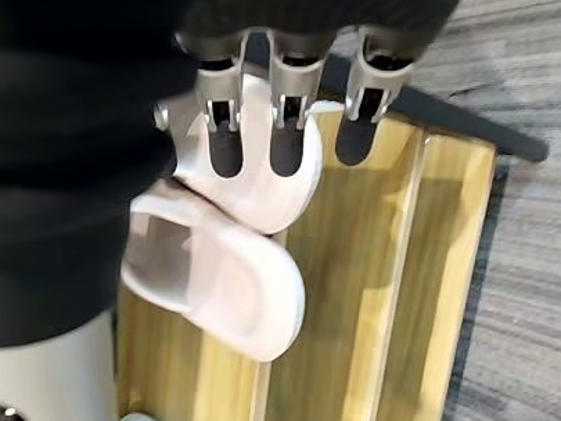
<question>Can you see whether pixel [211, 395] or pixel [252, 331] is farther from the camera?</question>
<answer>pixel [211, 395]</answer>
<question>Can you see whether pixel [479, 57] or pixel [209, 353] is farther from the camera?</question>
<answer>pixel [479, 57]</answer>
<question>Can you see whether pixel [139, 420] or pixel [514, 13] is farther from the camera?</question>
<answer>pixel [514, 13]</answer>
<question>Along the viewing direction, how far away is pixel [356, 249], in centimetres?</question>
<answer>45.4 cm</answer>
